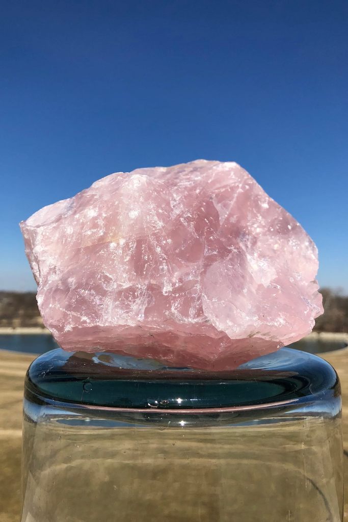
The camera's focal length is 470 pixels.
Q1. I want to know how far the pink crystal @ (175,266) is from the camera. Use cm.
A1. ~14.9 centimetres

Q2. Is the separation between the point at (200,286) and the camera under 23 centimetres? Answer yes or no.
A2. Yes

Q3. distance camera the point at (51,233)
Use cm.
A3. ~16.5 centimetres

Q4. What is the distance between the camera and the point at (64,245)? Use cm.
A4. ~16.3 centimetres

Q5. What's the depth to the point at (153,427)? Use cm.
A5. ~13.7 centimetres

